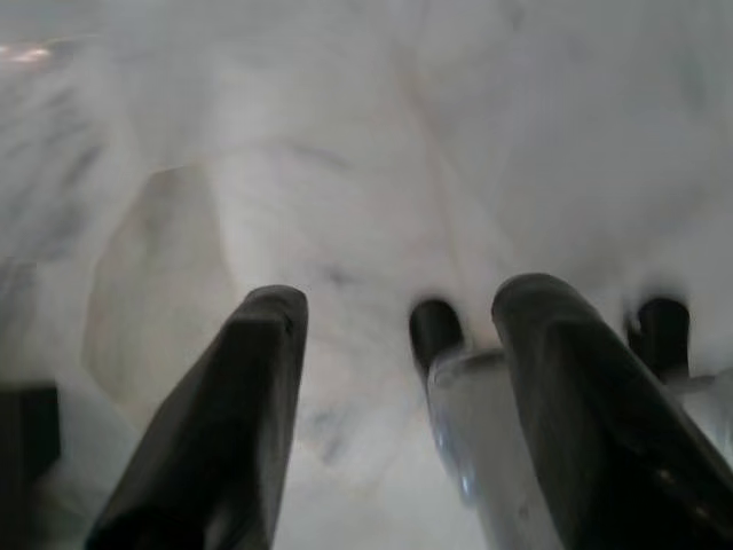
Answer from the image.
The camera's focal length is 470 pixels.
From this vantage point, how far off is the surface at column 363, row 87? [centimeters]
about 62.9 cm
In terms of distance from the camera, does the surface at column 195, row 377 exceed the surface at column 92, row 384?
no
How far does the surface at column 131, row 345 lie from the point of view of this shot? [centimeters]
about 67.0 cm
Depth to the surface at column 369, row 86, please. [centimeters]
about 62.8 cm
